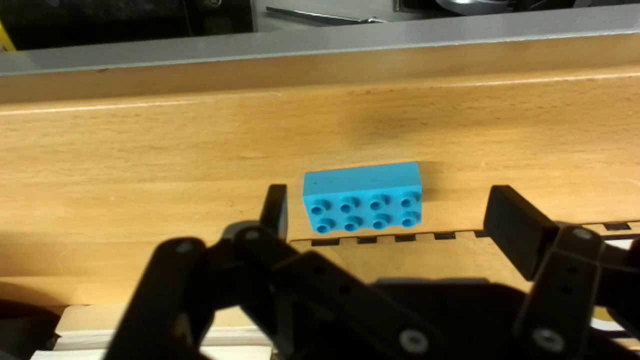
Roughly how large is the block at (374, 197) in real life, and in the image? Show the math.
Actual span ≈ 6.3 cm
Edges: (304, 204), (421, 193)
Apparent span = sqrt((421 - 304)^2 + (204 - 193)^2) = 118 px
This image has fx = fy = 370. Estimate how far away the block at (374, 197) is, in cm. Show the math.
Depth = focal length * actual span / apparent span = 370 * 6.3 / 118 = 19.8 cm
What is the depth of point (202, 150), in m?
0.204
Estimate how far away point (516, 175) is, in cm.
20.6
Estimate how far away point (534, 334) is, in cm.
6.8
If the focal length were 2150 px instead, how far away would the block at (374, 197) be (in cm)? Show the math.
Depth = focal length * actual span / apparent span = 2150 * 6.3 / 118 = 114.8 cm
